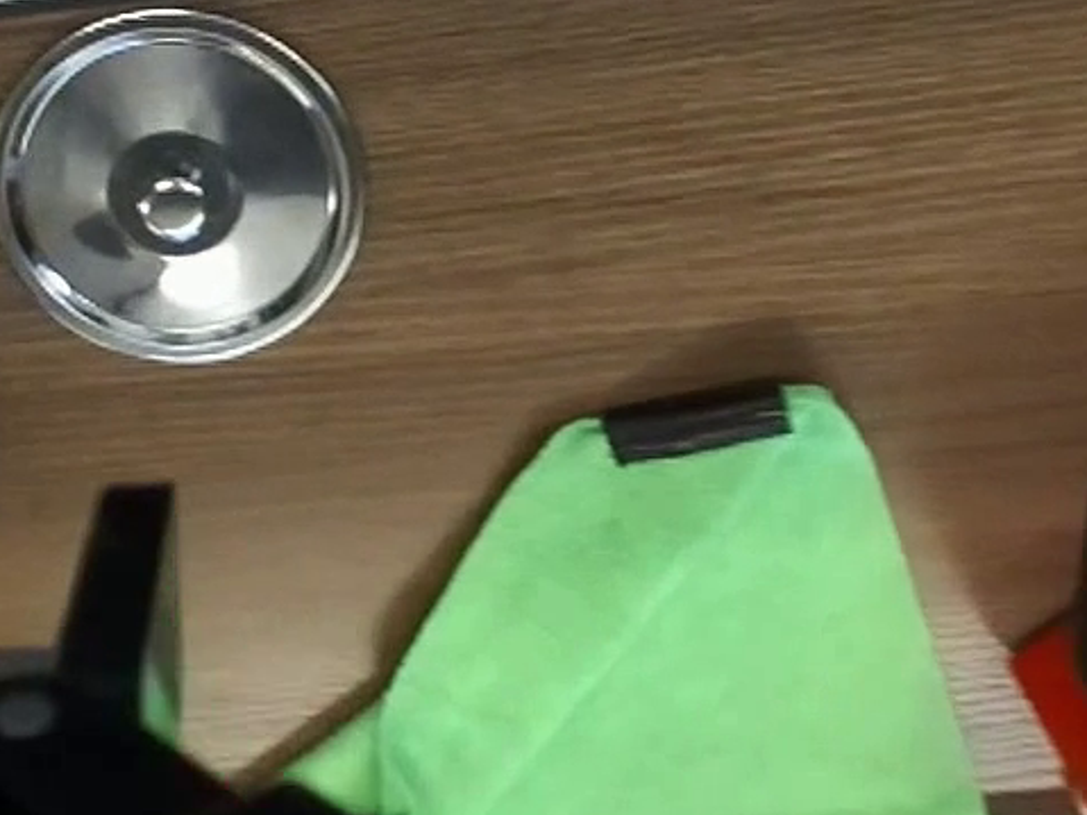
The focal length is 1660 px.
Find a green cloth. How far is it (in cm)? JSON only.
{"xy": [654, 732], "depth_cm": 49.4}
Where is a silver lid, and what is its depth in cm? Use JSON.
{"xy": [169, 164], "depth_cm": 41.7}
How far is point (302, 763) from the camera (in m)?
0.507
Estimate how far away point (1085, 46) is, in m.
0.404
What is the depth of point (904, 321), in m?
0.440
